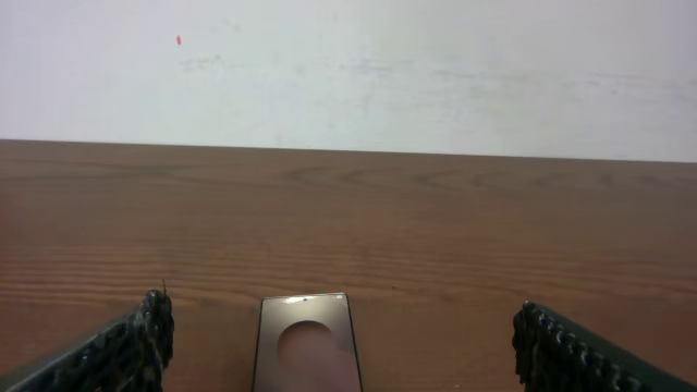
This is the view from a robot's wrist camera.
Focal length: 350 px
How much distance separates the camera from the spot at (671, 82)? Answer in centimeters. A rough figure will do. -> Maybe 64 cm.
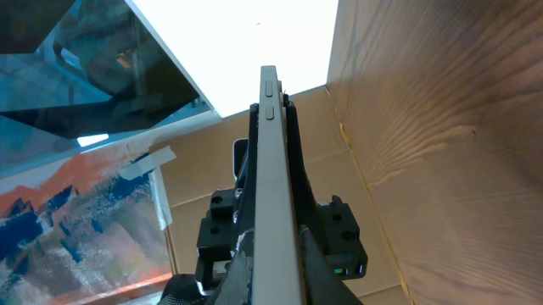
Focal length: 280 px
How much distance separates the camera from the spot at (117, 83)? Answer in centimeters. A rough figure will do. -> Maybe 67 cm.
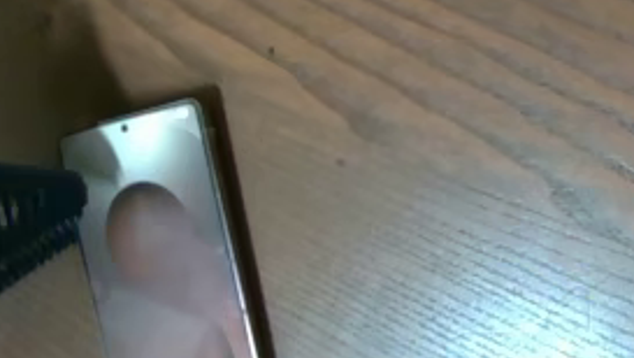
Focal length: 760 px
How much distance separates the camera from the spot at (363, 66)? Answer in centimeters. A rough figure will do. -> Maybe 28 cm.
